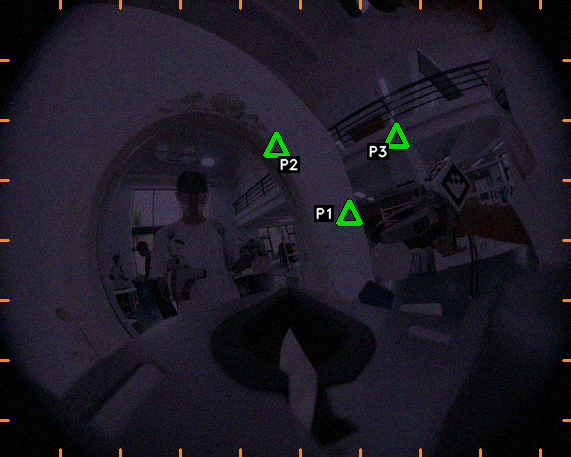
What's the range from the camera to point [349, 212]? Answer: ~78.4 cm
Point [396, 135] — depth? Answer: ~178.9 cm
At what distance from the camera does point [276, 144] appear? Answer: ~36.2 cm
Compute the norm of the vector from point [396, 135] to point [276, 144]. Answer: ~290.8 cm
